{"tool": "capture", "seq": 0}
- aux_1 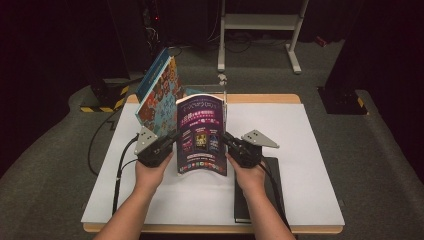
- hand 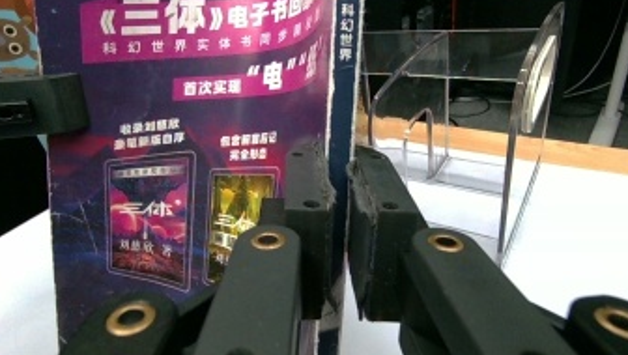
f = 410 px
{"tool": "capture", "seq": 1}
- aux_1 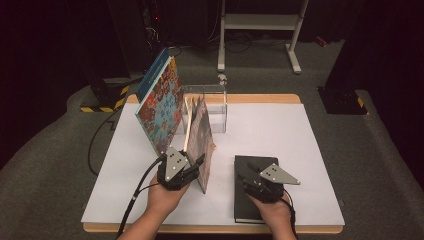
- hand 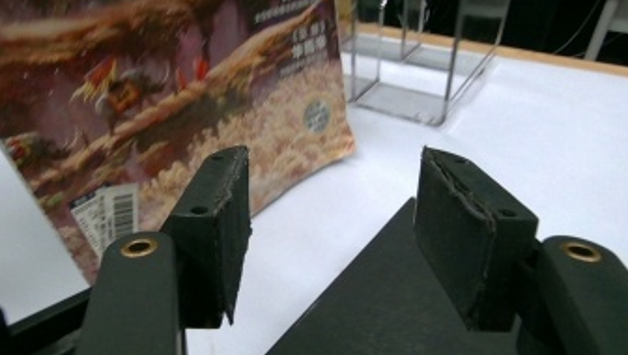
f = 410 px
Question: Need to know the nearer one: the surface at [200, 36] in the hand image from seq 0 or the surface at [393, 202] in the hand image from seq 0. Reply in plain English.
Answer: The surface at [393, 202] in the hand image from seq 0 is closer.

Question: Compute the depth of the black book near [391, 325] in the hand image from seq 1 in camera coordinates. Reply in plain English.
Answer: I'd say 15.2 cm.

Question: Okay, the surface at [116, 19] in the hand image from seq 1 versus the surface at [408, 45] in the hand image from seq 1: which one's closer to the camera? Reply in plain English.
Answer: The surface at [116, 19] in the hand image from seq 1, by the look of it.

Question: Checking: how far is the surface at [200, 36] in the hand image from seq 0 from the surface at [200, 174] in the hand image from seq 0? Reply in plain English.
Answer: That's roughly 5.9 cm.

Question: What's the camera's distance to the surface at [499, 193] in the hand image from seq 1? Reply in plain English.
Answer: Somewhere near 8.3 cm.

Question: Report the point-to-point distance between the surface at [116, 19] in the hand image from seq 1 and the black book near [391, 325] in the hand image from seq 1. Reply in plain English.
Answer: I get 16.3 cm.

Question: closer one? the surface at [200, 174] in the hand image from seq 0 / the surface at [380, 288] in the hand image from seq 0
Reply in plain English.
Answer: The surface at [380, 288] in the hand image from seq 0, by the look of it.

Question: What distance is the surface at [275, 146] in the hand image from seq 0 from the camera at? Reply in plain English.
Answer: About 17.3 cm from the camera.

